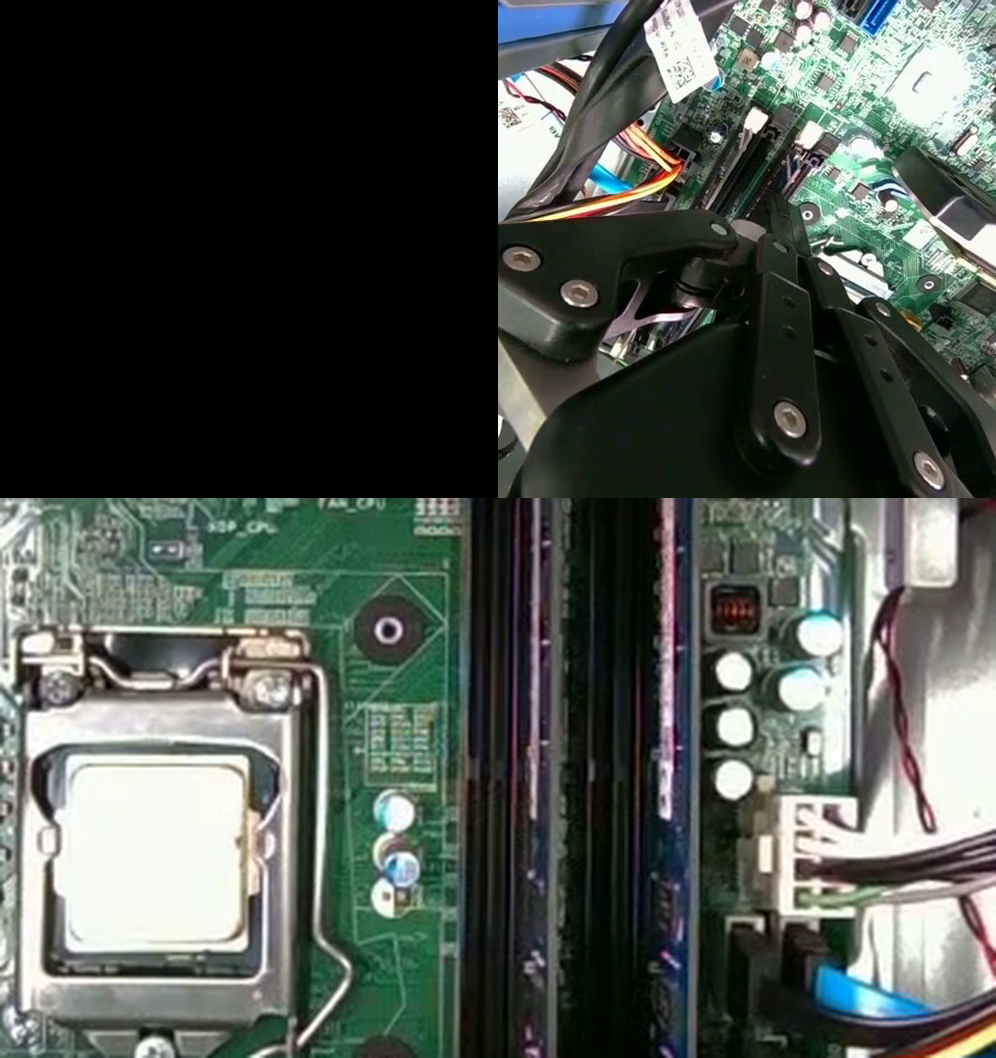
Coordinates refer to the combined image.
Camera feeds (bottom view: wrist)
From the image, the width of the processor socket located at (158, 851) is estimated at 3.1 cm.
